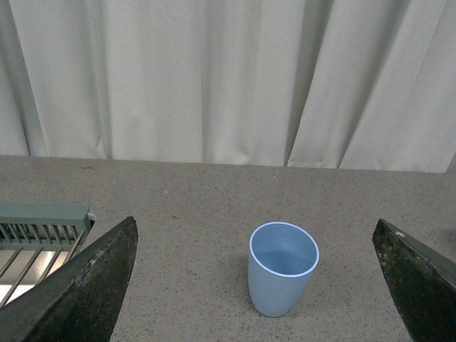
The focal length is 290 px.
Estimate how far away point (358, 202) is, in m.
0.570
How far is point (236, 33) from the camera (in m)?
0.512
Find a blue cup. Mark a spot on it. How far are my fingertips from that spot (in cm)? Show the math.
Where the fingertips would meet: at (252, 235), depth ≈ 10.2 cm
Blue cup: at (283, 258), depth ≈ 37.4 cm
Ahead = object depth − fingertip depth = 37.4 − 10.2 = 27.2 cm
Right of the fingertips ≈ 6.5 cm
Down from the fingertips ≈ 8.8 cm
Total distance = √(ahead² + right² + down²) = √(27.2² + 6.5² + 8.8²) = 29.3 cm
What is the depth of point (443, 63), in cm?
54.7
